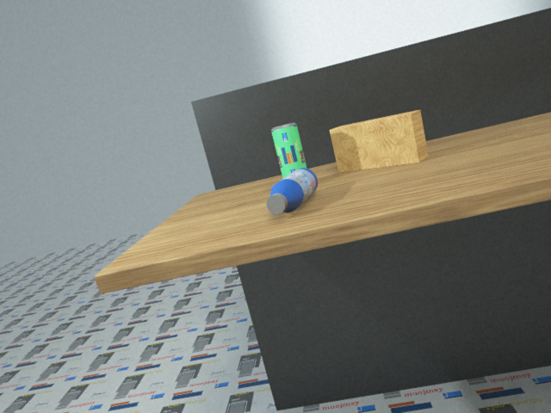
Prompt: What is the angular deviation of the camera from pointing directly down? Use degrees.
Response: 79

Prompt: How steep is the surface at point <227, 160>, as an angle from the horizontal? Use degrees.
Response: 90

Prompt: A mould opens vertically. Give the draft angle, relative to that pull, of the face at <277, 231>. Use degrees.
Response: 89

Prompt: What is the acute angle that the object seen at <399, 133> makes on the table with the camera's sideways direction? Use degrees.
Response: 38

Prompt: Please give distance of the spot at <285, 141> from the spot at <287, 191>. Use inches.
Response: 9

